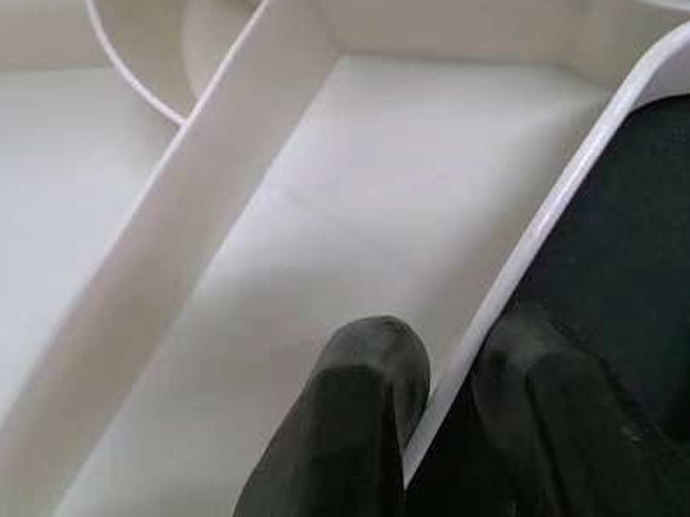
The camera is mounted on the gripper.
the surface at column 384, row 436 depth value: 6.9 cm
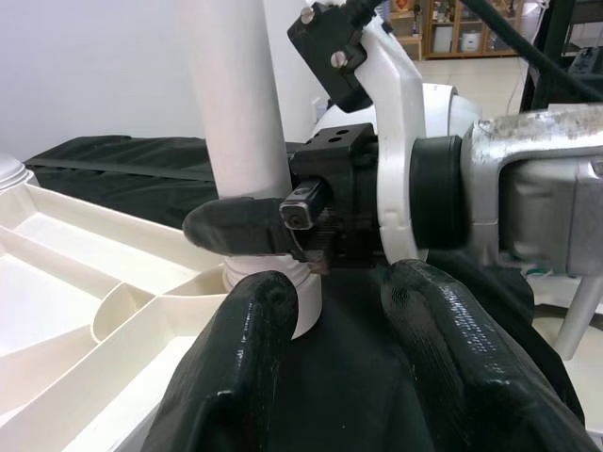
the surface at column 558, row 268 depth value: 12.1 cm
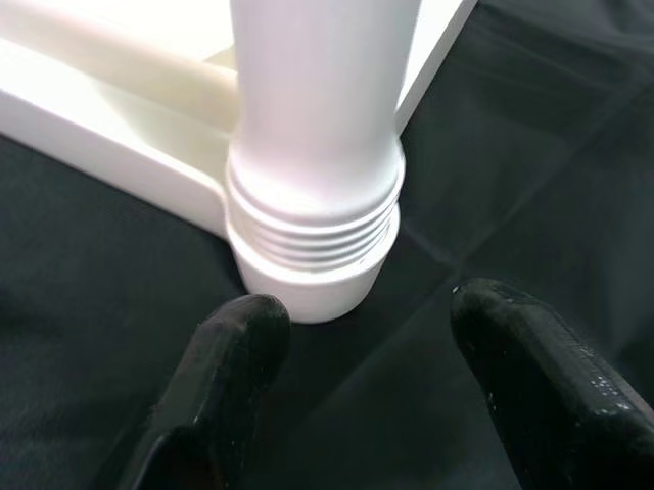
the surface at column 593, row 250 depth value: 15.4 cm
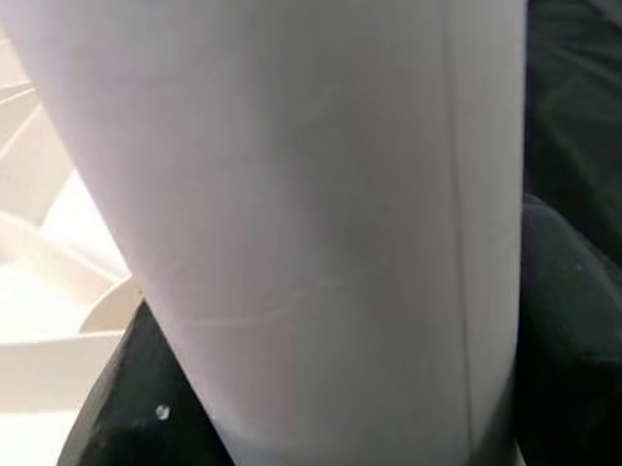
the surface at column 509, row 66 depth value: 5.7 cm
